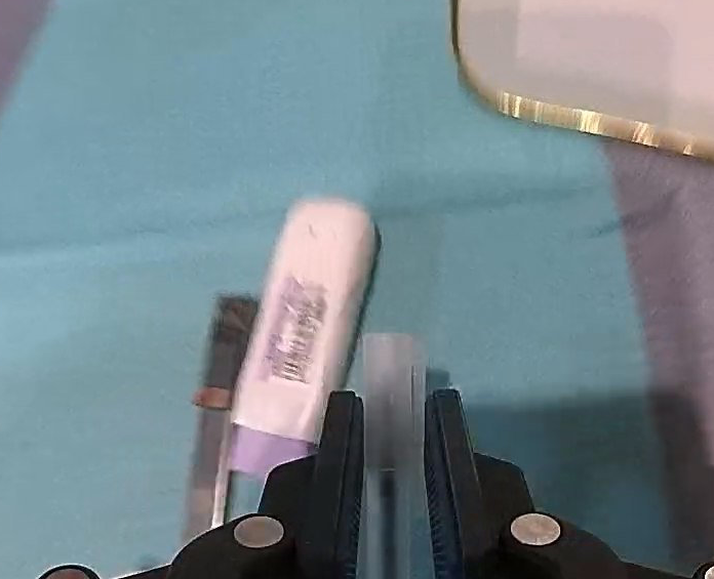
Operator: point x=341, y=297 vs point x=202, y=61, which is further away
Robot: point x=202, y=61
Operator: Tell me if point x=203, y=395 is nearer to the camera than 0.1 meters. Write 1 for yes and 0 for no.
Robot: 0
Operator: What's farther from the viewpoint: point x=271, y=326 or point x=332, y=556?
Robot: point x=271, y=326
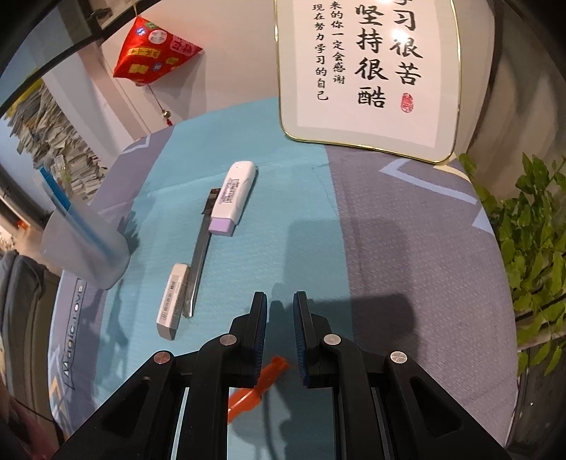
Operator: point x=192, y=316 vs point x=355, y=139, which is further away
Robot: point x=355, y=139
Operator: Tell me if point x=278, y=229 is nearer to the camera than 0.08 meters. Write 1 for yes and 0 for no.
Robot: 0
Operator: What's farther from the viewpoint: point x=396, y=161 or point x=190, y=341?
Robot: point x=396, y=161
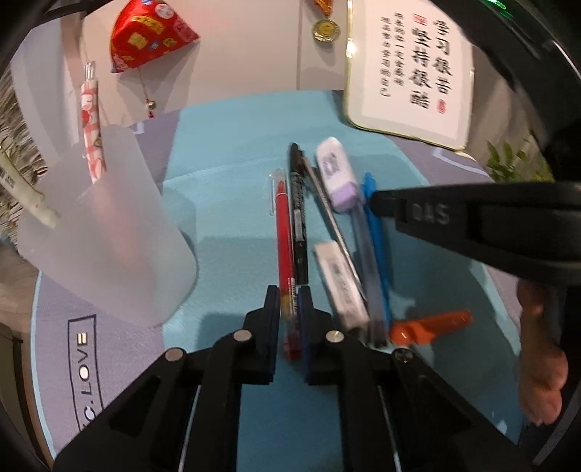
Operator: point x=467, y=306 vs point x=357, y=92, which is further away
Robot: point x=357, y=92
Operator: Tell me if point x=364, y=271 is nearer to the camera than 0.3 meters. Write 1 for yes and 0 for no.
Robot: 1
Operator: What's farther from the viewpoint: point x=456, y=106 or point x=413, y=353?
Robot: point x=456, y=106
